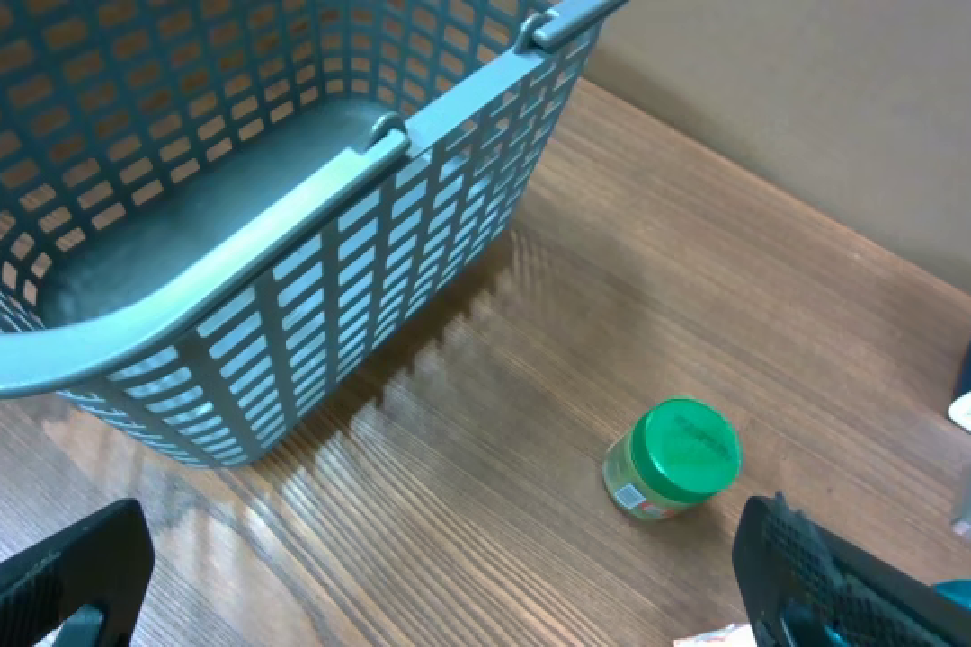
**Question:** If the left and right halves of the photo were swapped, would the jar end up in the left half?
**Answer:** Yes

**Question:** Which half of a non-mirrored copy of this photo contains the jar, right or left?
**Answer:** Right

